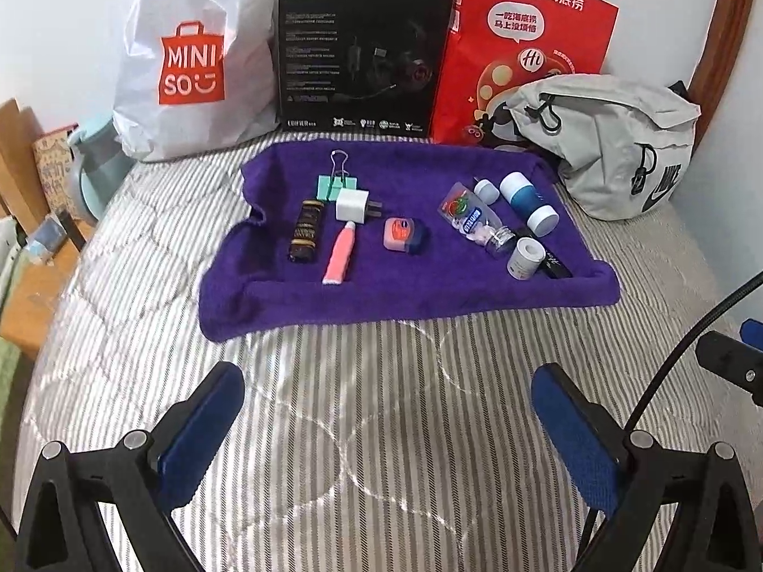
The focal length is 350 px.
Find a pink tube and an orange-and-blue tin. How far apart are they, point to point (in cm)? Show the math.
Pink tube: at (340, 258), depth ≈ 30.1 cm
Orange-and-blue tin: at (404, 236), depth ≈ 31.7 cm
Offset in the image plane ≈ 6.0 cm
Depth offset = 31.7 − 30.1 = 1.6 cm
Total distance = √(offset in the image plane² + depth offset²) = √(6.0² + 1.6²) = 6.2 cm
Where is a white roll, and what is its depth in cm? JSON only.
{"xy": [524, 258], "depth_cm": 30.3}
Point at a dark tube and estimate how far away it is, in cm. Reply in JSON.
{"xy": [306, 230], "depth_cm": 32.1}
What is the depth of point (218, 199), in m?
0.362
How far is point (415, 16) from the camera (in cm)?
33.7
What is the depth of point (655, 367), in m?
0.269
